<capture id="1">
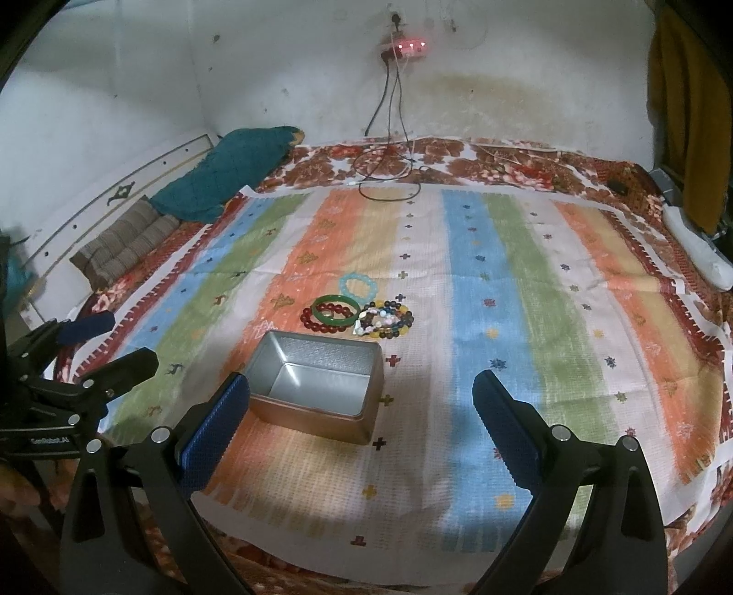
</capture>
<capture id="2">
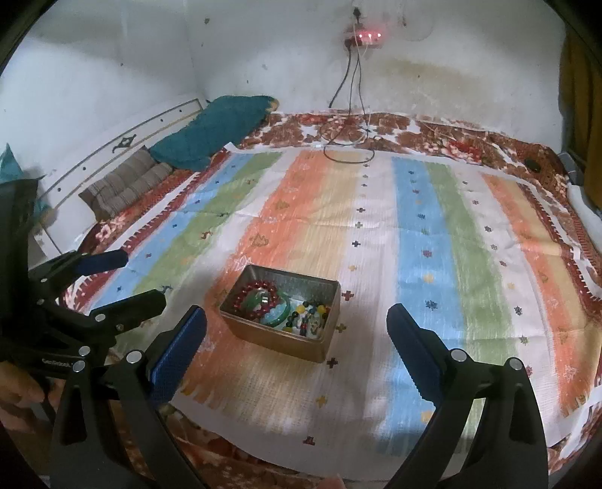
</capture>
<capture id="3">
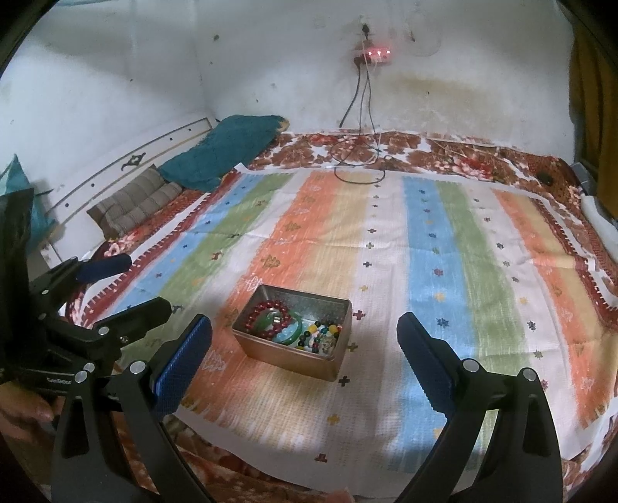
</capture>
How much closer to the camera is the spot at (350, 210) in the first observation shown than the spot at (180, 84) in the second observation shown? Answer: 26.6 centimetres
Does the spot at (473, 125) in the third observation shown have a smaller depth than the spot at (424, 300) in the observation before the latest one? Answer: no
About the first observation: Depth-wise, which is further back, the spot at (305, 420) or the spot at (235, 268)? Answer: the spot at (235, 268)
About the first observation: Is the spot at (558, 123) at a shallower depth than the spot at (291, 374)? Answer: no
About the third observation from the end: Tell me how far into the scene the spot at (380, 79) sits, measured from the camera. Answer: 82.5 centimetres
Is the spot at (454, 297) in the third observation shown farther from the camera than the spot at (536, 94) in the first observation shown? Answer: no
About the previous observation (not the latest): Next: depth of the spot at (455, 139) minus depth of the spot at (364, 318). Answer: 41.2 centimetres
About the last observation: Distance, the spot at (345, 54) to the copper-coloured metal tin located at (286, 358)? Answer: 116.1 centimetres
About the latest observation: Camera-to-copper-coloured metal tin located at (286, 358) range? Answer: 27.2 centimetres
